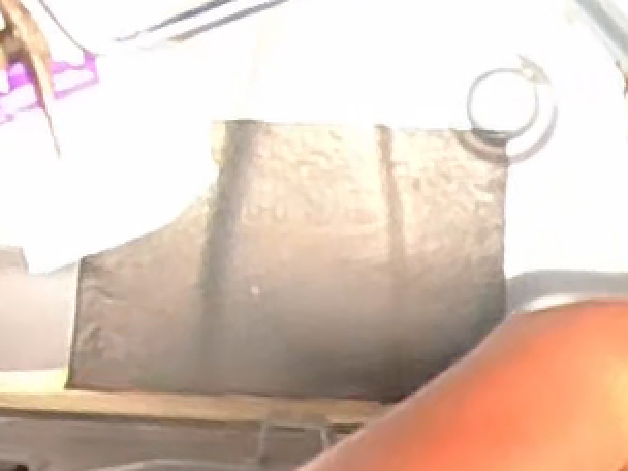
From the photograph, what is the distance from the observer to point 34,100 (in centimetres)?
65.3

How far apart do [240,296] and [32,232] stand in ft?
0.377

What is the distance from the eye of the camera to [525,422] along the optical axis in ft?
1.135

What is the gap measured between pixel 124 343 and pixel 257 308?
7.2cm

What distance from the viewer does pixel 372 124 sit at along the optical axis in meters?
0.655

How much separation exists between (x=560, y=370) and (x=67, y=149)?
35.6cm

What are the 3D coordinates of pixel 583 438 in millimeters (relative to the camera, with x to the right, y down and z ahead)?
(79, 60, 354)

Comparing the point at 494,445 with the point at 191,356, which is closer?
the point at 494,445

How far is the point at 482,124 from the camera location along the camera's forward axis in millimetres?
659

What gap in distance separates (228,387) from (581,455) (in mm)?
317

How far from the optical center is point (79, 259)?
25.71 inches

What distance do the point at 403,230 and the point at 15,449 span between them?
23.7cm

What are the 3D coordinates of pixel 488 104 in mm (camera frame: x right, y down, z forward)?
(96, -72, 659)

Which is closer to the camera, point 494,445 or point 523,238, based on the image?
point 494,445

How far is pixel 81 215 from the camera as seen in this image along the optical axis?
65.1 centimetres

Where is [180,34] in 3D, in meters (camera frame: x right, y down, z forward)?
(-0.072, -0.109, 0.653)

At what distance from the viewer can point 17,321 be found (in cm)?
64.1

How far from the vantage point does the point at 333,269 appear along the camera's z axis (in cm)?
65.5

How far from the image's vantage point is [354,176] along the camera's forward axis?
65.5 centimetres

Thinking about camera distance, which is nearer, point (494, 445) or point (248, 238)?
point (494, 445)

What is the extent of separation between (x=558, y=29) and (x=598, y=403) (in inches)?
13.13
